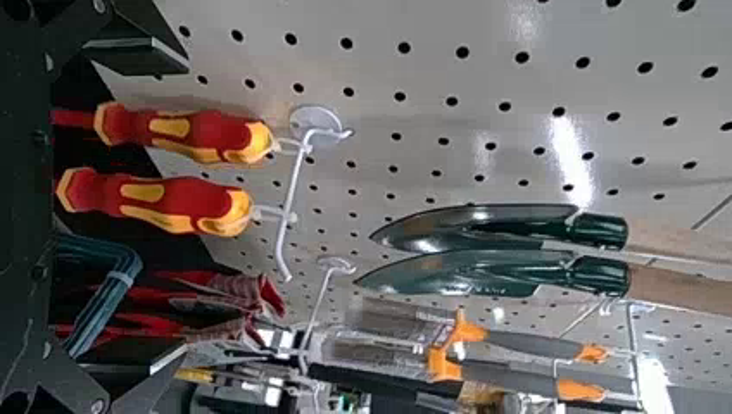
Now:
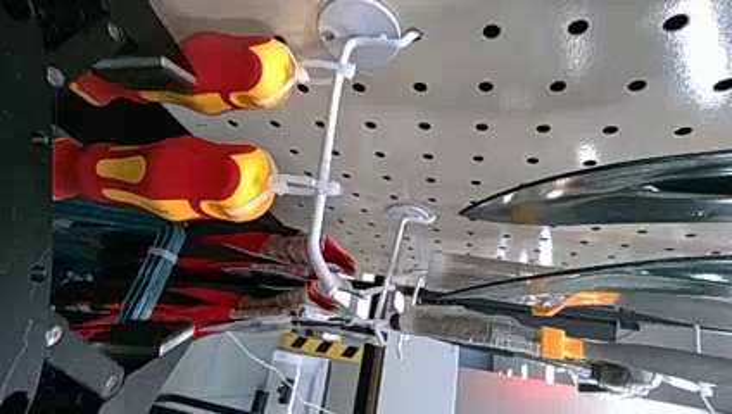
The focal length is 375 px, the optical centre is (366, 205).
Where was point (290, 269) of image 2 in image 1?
[233, 301]
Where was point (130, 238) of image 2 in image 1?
[82, 266]
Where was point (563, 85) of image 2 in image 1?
[439, 173]
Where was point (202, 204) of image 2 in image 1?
[199, 221]
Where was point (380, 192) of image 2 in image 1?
[314, 243]
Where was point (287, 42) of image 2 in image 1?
[266, 124]
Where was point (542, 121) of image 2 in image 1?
[429, 195]
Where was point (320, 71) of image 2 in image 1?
[289, 146]
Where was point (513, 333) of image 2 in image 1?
[409, 357]
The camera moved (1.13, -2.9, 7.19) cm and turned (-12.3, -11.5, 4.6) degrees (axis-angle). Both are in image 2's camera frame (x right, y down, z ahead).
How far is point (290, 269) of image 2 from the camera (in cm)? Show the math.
Same point in image 1: (233, 301)
Lens distortion: small
Without the rotation = (233, 301) rotated by (12.3, 11.5, -4.6) degrees = (320, 222)
Shift in y = 222 - 269 = -47 px
Pixels from centre = 222 - 205 = 17 px
Depth = (focal length * move down - pixels from centre * move ahead) / shift = (375 * (-2.9) - 17 * 7.19) / (-47) = (-1087.5 - 122.23) / (-47) = -1209.73 / (-47) = 25.7 cm
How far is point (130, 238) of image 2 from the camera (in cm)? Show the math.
Same point in image 1: (82, 266)
Lens distortion: small
Without the rotation = (82, 266) rotated by (12.3, 11.5, -4.6) degrees = (191, 199)
Shift in x = 191 - 130 = 61 px
Pixels from centre = 191 - 366 = -175 px
Depth = (focal length * move right - pixels from centre * move ahead) / shift = (375 * 1.13 - (-175) * 7.19) / 61 = (423.75 - (-1258.25)) / 61 = 1682 / 61 = 27.6 cm
